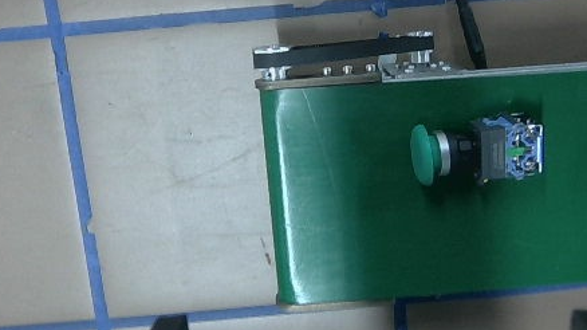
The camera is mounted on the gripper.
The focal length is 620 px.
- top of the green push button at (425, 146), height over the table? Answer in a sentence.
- Its top is 99 mm up.
